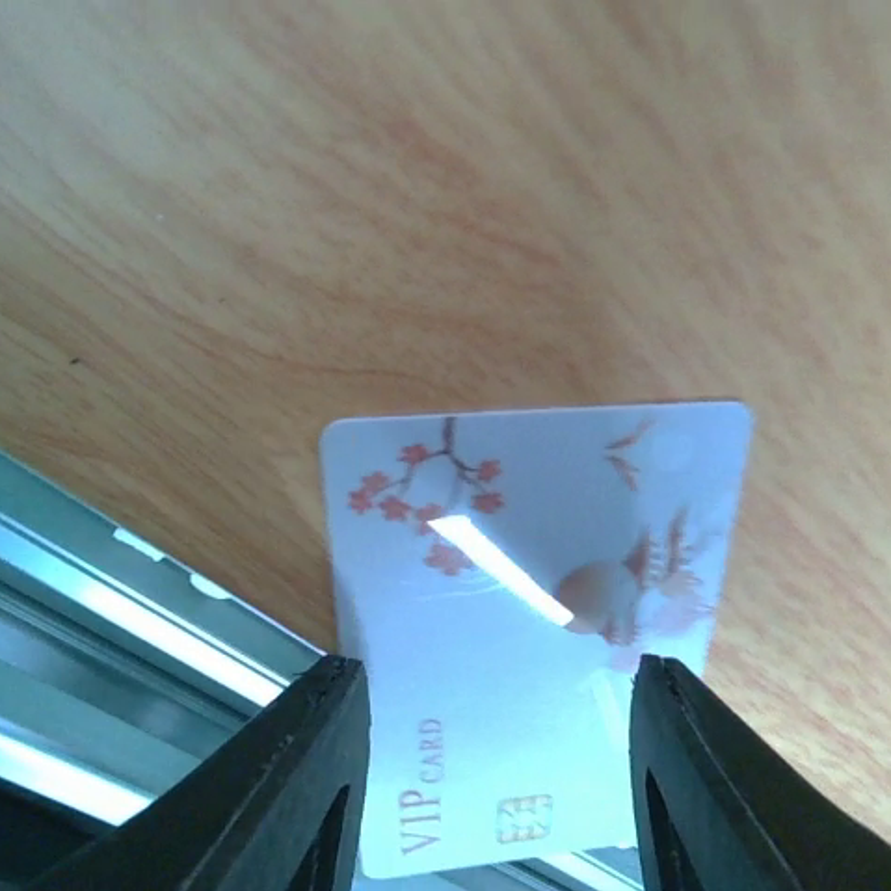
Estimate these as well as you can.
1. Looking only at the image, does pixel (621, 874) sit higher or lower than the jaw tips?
lower
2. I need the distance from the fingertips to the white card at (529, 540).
approx. 2.1 cm
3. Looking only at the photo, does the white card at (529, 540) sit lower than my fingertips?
no
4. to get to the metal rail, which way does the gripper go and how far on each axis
left by 6.4 cm, up by 0.7 cm, forward by 1.2 cm
